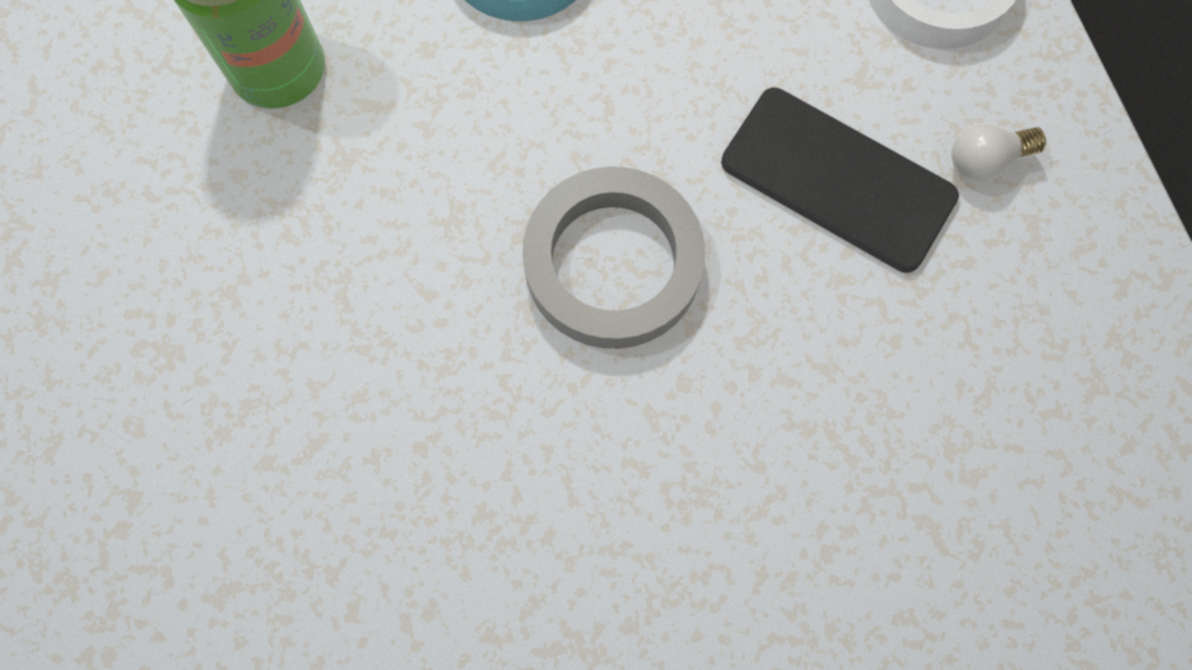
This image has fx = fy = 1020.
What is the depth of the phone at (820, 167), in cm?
63.9
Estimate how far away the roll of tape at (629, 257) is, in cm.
61.1
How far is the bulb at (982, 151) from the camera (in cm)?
65.8
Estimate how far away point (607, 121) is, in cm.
66.4
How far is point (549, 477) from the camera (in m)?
0.600
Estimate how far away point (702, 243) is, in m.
0.615
